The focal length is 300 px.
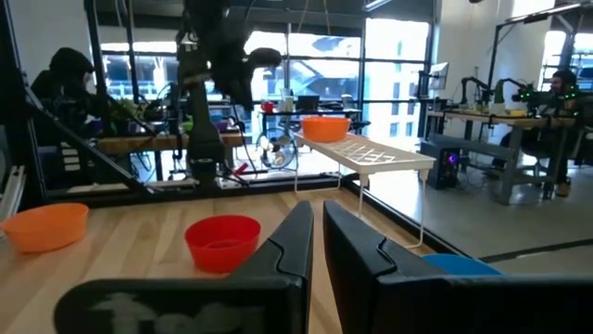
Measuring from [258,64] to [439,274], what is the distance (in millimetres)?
517

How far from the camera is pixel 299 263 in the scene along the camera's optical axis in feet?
0.207

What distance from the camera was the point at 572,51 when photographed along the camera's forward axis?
3672 millimetres

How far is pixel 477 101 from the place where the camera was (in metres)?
3.432

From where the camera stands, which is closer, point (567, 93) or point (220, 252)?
point (220, 252)

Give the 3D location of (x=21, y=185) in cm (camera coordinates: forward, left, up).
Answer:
(61.1, 56.0, -4.0)

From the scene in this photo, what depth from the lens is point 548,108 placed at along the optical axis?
9.534 feet

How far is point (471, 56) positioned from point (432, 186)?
6.516 feet

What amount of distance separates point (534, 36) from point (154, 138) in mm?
4655

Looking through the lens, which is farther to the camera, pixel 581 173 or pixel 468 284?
pixel 581 173

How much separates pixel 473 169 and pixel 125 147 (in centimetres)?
373.1

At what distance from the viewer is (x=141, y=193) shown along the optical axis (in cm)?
70.3

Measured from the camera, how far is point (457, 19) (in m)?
4.171

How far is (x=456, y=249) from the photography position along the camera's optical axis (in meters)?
0.479

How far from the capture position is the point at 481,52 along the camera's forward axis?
4.084 meters

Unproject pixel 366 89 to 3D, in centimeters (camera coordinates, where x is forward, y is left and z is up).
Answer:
(433.9, -102.4, 109.4)

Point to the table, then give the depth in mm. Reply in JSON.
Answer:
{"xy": [139, 145], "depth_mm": 1613}
